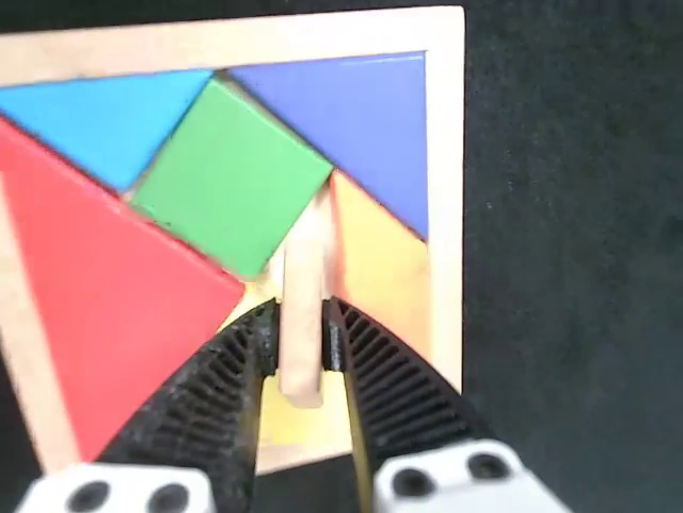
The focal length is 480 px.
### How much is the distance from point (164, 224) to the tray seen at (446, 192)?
Straight line: 76 millimetres.

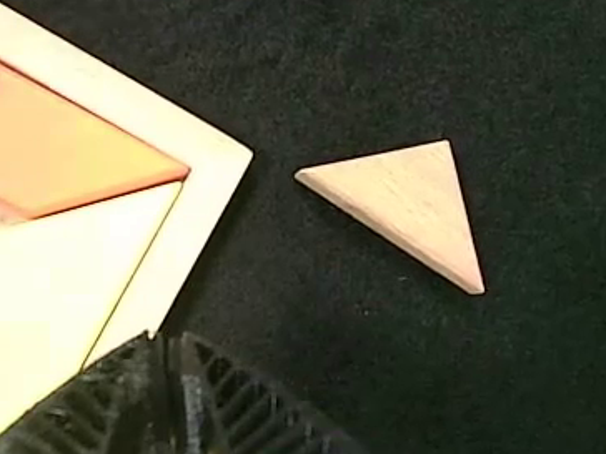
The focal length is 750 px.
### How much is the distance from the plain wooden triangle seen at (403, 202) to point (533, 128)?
Straight line: 39 millimetres.

